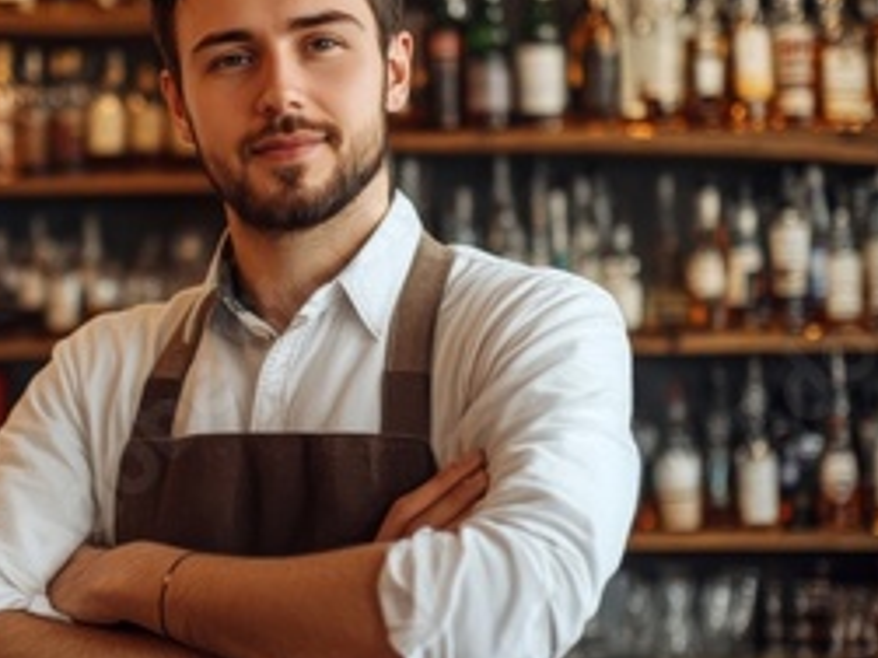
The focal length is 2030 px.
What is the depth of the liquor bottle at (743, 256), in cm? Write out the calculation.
Edge pixels: (747, 184), (747, 329)
Real size ≈ 28.2 cm
Size in the image = 329 - 184 = 145 px
Distance from the camera = focal length × real size / size in the image = 2030 × 28.2 / 145 = 394.8 cm
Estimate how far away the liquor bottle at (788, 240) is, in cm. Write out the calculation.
Edge pixels: (788, 169), (788, 331)
Real size ≈ 31.3 cm
Size in the image = 331 - 169 = 162 px
Distance from the camera = focal length × real size / size in the image = 2030 × 31.3 / 162 = 392.2 cm
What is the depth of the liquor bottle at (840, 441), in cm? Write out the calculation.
Edge pixels: (839, 352), (839, 530)
Real size ≈ 33.9 cm
Size in the image = 530 - 352 = 178 px
Distance from the camera = focal length × real size / size in the image = 2030 × 33.9 / 178 = 386.6 cm
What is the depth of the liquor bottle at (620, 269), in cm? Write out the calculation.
Edge pixels: (614, 223), (631, 331)
Real size ≈ 21.2 cm
Size in the image = √((631 - 614)² + (331 - 223)²) = 109 px
Distance from the camera = focal length × real size / size in the image = 2030 × 21.2 / 109 = 394.8 cm
